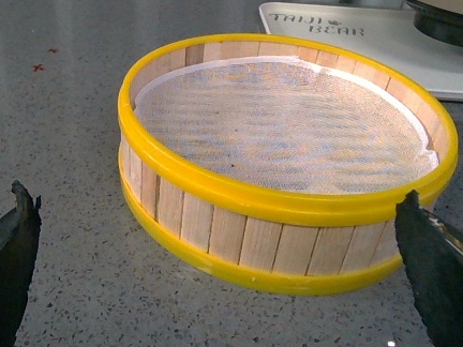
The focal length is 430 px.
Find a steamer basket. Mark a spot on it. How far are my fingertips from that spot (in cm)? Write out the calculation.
Where the fingertips would meet: pixel (212, 215), depth: about 10.2 cm
Steamer basket: pixel (263, 238), depth: about 21.5 cm
Ahead = object depth - fingertip depth = 21.5 - 10.2 = 11.3 cm
Right of the fingertips: about 3.5 cm
Down from the fingertips: about 3.5 cm
Straight-line distance = sqrt(ahead^2 + right^2 + down^2) = sqrt(11.3^2 + 3.5^2 + 3.5^2) = 12.3 cm
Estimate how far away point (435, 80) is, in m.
0.482
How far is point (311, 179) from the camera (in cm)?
27.4
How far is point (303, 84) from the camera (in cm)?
37.5
